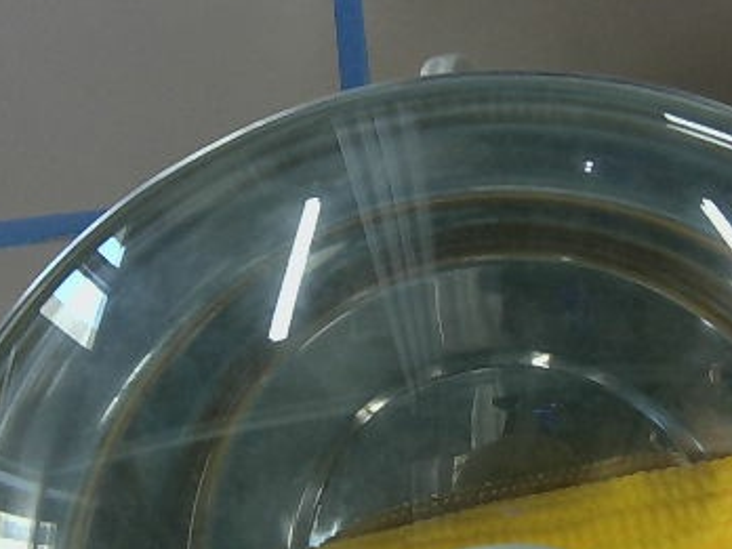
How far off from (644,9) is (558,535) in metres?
0.186

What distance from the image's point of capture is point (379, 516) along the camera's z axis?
28.3 cm

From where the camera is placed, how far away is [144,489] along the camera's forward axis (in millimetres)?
258

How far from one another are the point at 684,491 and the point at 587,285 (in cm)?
6.2

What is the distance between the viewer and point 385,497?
0.297 meters

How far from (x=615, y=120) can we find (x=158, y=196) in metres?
0.104

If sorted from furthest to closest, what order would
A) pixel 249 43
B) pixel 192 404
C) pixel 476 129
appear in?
pixel 249 43 > pixel 192 404 > pixel 476 129

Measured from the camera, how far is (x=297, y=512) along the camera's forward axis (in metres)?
0.293

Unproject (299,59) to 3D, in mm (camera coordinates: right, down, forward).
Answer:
(-23, -76, 350)

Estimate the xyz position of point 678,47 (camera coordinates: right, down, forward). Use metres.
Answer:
(0.106, -0.077, 0.325)

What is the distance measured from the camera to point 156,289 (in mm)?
237

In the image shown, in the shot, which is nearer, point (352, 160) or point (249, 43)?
point (352, 160)

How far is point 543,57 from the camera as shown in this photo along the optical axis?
0.333 m

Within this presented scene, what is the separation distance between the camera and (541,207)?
0.800 feet

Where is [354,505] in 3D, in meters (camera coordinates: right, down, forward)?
(-0.004, 0.071, 0.298)

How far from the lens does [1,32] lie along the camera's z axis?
37.1 cm

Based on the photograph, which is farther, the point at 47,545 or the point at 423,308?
the point at 423,308

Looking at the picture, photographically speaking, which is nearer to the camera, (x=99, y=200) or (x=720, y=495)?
(x=720, y=495)

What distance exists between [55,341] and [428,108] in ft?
0.328

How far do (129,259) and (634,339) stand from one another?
0.456 ft

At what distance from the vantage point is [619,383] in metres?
0.283

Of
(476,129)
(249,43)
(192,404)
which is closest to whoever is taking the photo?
(476,129)

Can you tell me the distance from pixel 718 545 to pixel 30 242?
0.260 m
